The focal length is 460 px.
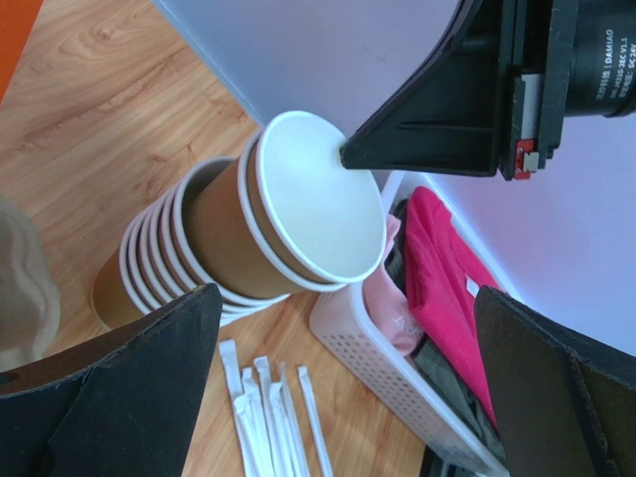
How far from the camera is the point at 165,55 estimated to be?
18.50 inches

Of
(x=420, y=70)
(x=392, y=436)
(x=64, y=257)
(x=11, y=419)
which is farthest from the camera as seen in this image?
(x=392, y=436)

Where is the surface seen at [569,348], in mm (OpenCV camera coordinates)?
(51, 22, 89)

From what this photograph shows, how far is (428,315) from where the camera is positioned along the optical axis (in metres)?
0.383

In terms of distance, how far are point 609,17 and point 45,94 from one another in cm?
38.8

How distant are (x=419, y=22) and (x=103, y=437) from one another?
47.9 centimetres

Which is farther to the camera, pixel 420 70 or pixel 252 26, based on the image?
pixel 252 26

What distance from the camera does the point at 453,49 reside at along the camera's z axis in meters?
0.201

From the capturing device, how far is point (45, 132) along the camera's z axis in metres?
0.362

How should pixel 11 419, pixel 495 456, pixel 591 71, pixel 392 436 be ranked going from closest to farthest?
pixel 11 419 < pixel 591 71 < pixel 495 456 < pixel 392 436

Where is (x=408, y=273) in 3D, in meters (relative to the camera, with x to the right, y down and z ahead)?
(0.088, 0.034, 0.434)

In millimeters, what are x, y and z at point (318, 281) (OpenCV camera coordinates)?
(1, 20, 213)

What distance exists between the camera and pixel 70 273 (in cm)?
33.9

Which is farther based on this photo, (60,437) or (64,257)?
(64,257)

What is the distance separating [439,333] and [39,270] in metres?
0.297

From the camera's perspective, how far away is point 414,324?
0.411 meters

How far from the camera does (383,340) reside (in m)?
0.387

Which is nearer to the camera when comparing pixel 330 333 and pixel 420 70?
pixel 420 70

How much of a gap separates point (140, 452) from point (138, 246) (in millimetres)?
186

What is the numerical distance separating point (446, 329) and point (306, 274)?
228 millimetres

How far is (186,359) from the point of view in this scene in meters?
0.121

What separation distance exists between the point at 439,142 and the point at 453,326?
0.219 metres

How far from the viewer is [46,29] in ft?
1.282
